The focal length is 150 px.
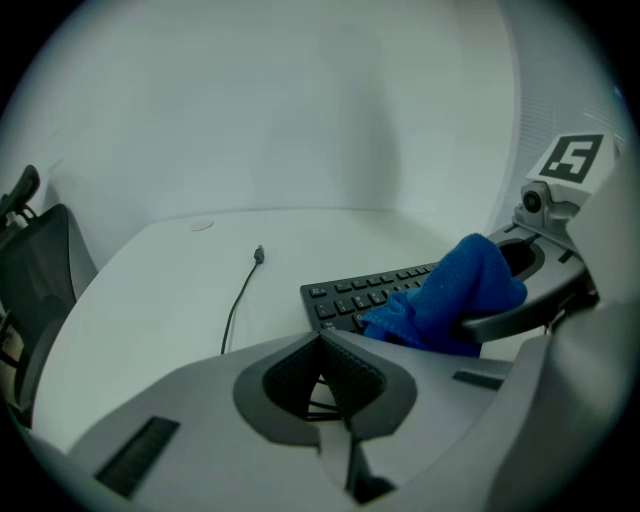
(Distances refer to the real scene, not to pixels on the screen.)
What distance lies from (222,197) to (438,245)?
589 millimetres

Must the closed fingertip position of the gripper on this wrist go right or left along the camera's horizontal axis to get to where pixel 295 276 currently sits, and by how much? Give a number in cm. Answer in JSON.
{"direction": "left", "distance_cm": 4.3}

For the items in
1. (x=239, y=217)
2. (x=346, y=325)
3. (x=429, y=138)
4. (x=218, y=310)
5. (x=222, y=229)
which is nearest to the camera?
(x=346, y=325)

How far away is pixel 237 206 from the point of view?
1.215 ft

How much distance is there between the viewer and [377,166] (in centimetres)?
45.1

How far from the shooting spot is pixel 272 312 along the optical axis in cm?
14.8

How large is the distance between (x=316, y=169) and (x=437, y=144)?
0.57 metres

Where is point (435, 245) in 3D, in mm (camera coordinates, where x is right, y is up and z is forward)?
(299, 30, 340)

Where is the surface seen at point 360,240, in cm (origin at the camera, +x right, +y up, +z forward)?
(8.0, 3.4, 30.6)

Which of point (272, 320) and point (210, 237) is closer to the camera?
point (272, 320)

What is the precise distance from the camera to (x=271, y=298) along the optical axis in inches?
6.41

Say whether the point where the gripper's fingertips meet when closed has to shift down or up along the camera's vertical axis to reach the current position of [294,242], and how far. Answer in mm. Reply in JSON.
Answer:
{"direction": "up", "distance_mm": 79}

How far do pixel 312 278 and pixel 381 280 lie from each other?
88 mm

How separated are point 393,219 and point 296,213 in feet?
1.04

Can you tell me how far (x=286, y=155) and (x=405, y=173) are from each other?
44.8cm

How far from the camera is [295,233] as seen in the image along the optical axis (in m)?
0.30

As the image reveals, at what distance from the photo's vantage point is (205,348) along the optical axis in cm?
10.2

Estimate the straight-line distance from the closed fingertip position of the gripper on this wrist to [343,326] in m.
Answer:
0.01

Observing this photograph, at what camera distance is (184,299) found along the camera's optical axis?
13.8cm

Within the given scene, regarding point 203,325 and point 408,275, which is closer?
point 203,325

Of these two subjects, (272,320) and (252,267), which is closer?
(272,320)

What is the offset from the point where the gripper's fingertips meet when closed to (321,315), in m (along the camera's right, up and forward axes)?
(-0.008, 0.004, 0.011)

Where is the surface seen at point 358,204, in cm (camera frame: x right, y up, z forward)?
(12.9, 18.4, 50.5)

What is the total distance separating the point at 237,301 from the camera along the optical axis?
15.1cm

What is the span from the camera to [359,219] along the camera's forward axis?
0.42 meters

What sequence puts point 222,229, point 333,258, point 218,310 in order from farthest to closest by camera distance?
1. point 222,229
2. point 333,258
3. point 218,310

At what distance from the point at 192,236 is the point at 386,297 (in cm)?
36.1
